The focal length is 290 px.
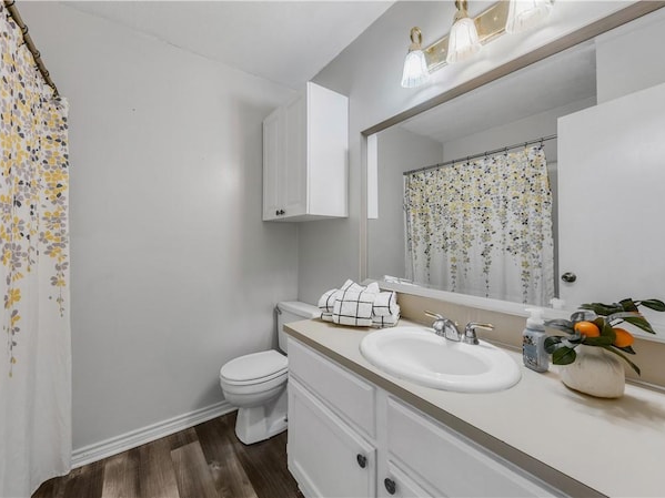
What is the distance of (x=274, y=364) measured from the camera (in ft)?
5.75

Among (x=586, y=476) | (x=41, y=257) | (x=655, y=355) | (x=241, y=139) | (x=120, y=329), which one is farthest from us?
(x=241, y=139)

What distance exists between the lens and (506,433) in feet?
1.92

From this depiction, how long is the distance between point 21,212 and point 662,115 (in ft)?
7.08

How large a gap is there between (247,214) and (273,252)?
34 cm

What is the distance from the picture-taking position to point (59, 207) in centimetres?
139

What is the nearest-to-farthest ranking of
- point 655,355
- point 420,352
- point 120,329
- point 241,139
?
1. point 655,355
2. point 420,352
3. point 120,329
4. point 241,139

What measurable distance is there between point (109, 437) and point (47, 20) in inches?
88.0

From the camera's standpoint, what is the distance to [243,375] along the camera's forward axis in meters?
1.61

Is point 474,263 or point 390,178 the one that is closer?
point 474,263

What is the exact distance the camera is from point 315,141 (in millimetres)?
1671

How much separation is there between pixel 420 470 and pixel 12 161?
5.38ft

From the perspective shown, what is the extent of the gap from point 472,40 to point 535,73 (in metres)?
0.28

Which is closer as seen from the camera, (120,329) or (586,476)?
(586,476)

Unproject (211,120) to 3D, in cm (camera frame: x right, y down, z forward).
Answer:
(-82, -87, 193)

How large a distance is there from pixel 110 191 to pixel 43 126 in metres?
0.38

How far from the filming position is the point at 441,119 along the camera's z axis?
129 cm

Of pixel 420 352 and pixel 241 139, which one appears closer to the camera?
pixel 420 352

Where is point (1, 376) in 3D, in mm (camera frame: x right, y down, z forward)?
(-1036, 400, 892)

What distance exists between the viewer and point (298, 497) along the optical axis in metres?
1.30

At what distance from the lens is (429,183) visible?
1330mm

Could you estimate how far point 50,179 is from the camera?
1385 millimetres

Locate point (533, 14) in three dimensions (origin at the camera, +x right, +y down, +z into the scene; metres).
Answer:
(0.68, -0.79, 0.97)
